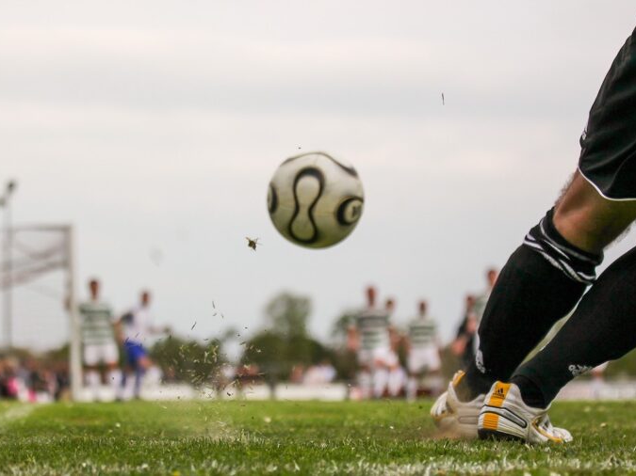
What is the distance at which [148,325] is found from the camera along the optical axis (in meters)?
19.4

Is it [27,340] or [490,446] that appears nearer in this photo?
[490,446]

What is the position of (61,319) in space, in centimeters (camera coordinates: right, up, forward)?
(-614, -195, 2693)

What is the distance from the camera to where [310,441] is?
4.81 meters

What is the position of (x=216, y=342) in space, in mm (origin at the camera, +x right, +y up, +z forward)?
(-505, -521, 5596)

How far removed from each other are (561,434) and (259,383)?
1638 mm

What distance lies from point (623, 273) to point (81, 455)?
211 centimetres

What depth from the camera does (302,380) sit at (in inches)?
1970

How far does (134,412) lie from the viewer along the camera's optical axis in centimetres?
943

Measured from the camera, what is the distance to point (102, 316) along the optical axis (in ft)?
65.4

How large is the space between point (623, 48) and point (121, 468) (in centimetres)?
228

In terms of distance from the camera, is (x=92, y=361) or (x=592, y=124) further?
(x=92, y=361)

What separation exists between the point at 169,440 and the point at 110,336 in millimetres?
15531

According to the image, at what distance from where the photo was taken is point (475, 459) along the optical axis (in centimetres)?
371

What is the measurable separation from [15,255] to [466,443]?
24.7m

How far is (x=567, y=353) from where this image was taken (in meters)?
4.32

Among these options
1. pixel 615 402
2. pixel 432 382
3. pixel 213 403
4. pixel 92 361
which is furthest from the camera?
pixel 432 382

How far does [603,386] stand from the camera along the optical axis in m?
41.8

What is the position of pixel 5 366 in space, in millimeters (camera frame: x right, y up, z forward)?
(-9518, -3915, 34136)

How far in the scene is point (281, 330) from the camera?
7640mm

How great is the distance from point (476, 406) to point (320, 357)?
204ft

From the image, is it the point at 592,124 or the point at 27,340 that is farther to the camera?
the point at 27,340

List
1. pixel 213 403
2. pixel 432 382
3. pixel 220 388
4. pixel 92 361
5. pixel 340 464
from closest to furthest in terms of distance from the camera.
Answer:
pixel 340 464 → pixel 220 388 → pixel 213 403 → pixel 92 361 → pixel 432 382
